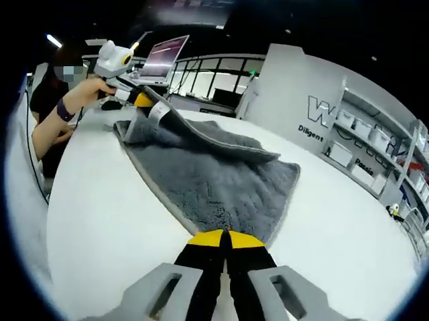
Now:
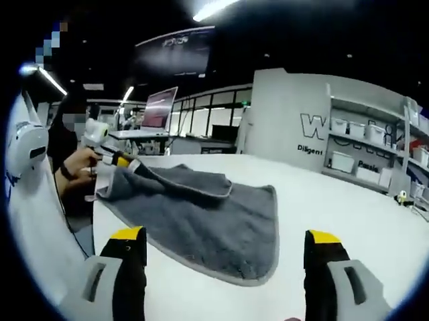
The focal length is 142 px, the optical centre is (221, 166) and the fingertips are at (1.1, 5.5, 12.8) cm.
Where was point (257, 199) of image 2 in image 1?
[277, 171]
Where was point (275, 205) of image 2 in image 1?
[294, 183]
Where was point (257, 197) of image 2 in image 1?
[278, 170]
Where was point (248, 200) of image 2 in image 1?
[268, 169]
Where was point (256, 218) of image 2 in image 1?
[268, 187]
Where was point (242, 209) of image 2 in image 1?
[258, 174]
